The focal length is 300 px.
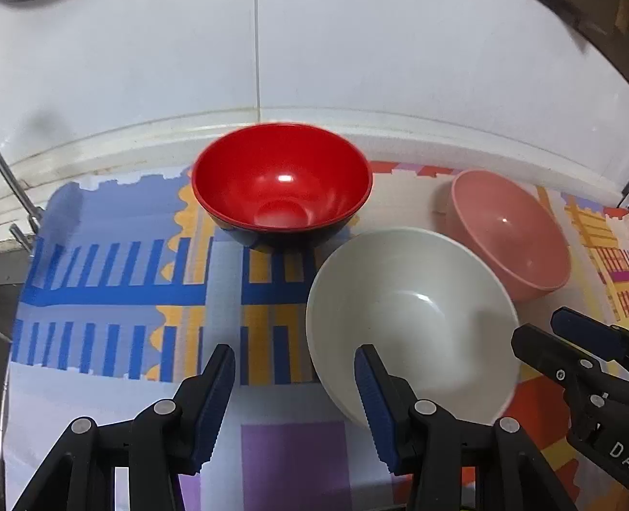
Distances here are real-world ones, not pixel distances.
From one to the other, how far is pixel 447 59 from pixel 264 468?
349 millimetres

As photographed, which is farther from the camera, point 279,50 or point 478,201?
point 478,201

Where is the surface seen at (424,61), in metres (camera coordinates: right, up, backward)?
(0.103, 0.179, -0.216)

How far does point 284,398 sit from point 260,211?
0.139m

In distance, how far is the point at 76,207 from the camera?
0.222 m

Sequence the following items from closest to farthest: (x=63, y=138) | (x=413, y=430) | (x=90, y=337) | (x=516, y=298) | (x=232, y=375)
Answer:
(x=413, y=430) → (x=232, y=375) → (x=90, y=337) → (x=516, y=298) → (x=63, y=138)

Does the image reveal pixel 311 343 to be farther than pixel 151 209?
No

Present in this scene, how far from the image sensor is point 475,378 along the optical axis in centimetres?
15.2

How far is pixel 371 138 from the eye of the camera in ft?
0.885

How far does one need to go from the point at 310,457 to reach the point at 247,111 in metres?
0.275

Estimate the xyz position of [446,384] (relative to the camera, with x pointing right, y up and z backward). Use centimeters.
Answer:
(8.9, -8.3, -16.8)

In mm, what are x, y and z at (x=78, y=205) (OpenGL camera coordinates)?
(-233, 55, -224)

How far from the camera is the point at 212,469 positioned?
12.8 cm

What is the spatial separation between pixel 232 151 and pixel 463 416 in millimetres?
233

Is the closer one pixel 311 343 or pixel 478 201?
pixel 311 343

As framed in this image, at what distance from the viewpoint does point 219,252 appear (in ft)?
0.713

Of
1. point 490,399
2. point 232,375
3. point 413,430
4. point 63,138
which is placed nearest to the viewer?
point 413,430

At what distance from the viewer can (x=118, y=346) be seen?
0.164m

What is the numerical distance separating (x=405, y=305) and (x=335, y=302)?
0.058 metres

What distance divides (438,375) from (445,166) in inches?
8.78

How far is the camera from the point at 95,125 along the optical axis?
214 millimetres

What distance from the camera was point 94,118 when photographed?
0.209 m

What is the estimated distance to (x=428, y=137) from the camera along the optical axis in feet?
0.913
